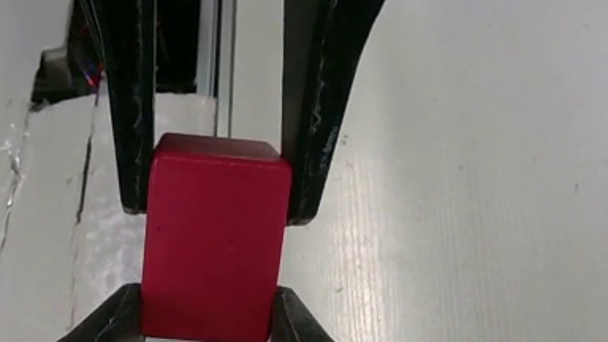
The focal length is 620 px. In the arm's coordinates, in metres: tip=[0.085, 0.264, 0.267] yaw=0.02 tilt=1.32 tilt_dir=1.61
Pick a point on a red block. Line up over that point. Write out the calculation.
Red block: pixel (219, 189)
Spot straight below the gripper: (206, 300)
Gap right in the image: about 0.005 m
Gap up in the image: about 0.018 m
Image right, in the arm's axes = (cos(yaw), sin(yaw)) = (cos(0.02), sin(0.02)) = (1.000, 0.020)
Image up, in the arm's axes = (-sin(yaw), cos(yaw)) = (-0.020, 1.000)
Move = gap right * image right + gap up * image up = 0.005 * (1.000, 0.020) + 0.018 * (-0.020, 1.000) = (0.005, 0.018) m
New position = tip + move = (0.085, 0.264) + (0.005, 0.018) = (0.090, 0.282) m
Length of the move = sqrt(0.005^2 + 0.018^2) = 0.019 m
Lined up before the move (within 0.02 m)? 0.019 < 0.02, so yes
